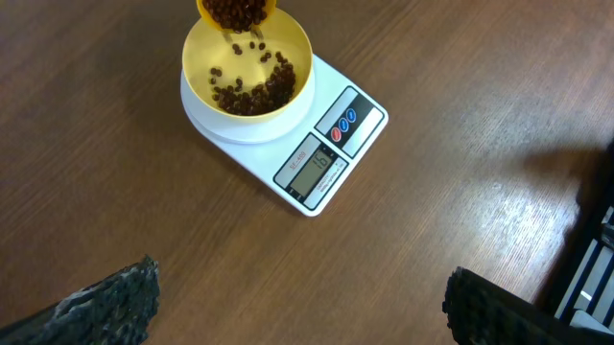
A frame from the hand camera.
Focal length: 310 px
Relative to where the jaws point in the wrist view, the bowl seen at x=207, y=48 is 0.047m up.
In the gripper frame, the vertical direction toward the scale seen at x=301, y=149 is down.
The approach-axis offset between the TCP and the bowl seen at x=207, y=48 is 0.266m.
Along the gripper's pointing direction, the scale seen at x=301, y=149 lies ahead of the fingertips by 0.243m.
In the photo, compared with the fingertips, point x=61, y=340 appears lower.
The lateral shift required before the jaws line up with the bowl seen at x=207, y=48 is 0.101m to the left.
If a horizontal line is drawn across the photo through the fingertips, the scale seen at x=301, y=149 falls above it.
